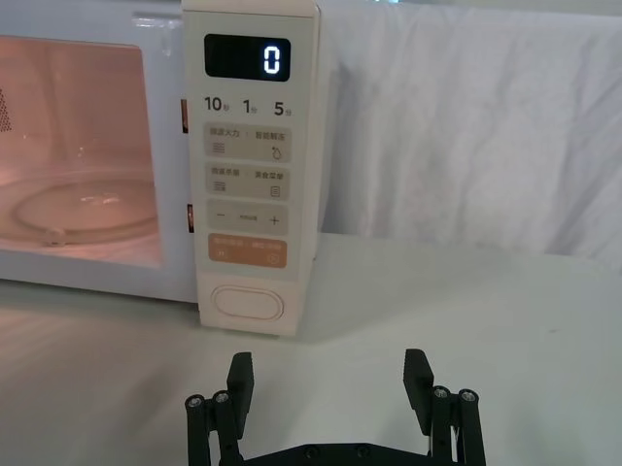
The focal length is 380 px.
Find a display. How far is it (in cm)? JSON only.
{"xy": [248, 57], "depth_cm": 22.8}
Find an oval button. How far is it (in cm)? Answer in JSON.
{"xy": [250, 304], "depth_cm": 29.9}
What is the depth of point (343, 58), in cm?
52.5
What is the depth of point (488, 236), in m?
0.604
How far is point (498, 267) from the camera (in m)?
0.479
